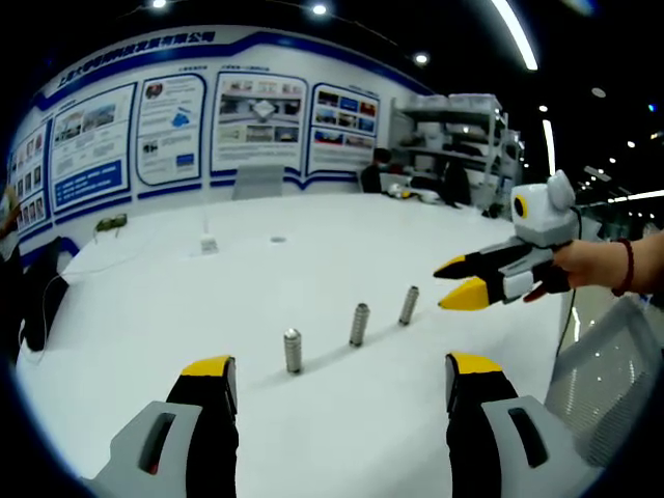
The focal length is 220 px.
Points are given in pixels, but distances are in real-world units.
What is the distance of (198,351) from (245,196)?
1681 mm

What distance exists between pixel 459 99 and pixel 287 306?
2843 millimetres

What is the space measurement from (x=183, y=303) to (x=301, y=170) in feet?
7.323

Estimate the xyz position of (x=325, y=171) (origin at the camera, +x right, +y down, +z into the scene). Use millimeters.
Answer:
(-138, -957, 2421)

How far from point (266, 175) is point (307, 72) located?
4.430 feet

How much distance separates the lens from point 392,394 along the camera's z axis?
18.2 cm

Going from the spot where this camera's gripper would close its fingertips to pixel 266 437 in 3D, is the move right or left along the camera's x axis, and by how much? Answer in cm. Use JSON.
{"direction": "left", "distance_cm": 6.3}

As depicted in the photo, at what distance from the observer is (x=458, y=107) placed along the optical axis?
181.7 cm

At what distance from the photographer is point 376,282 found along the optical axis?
0.384m

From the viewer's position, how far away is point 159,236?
1.630 ft

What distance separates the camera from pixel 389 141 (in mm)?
2716

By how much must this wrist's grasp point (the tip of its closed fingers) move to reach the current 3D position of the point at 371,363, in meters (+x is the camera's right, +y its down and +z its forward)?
(0.035, 0.063, 0.105)

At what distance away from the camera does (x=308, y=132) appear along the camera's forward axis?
2.103 m

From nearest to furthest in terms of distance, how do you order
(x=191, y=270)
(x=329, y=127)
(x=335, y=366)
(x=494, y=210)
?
1. (x=335, y=366)
2. (x=191, y=270)
3. (x=494, y=210)
4. (x=329, y=127)

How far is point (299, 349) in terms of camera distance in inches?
7.49

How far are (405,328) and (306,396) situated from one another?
161 mm

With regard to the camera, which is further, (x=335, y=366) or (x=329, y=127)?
(x=329, y=127)

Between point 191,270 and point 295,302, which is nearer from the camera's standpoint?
point 295,302

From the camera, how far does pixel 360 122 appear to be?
2.369m

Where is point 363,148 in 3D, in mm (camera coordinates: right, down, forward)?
(335, -1337, 2550)

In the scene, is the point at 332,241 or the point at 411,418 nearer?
the point at 411,418

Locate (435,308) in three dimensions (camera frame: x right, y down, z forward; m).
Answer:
(0.157, 0.087, 0.320)

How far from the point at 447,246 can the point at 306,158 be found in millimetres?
2042

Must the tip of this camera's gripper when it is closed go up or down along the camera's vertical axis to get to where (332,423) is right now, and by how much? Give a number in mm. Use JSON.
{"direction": "down", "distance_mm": 90}

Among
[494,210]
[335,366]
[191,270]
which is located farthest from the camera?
[494,210]

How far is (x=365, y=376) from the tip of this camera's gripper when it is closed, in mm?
116

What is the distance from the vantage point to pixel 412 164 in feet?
9.811
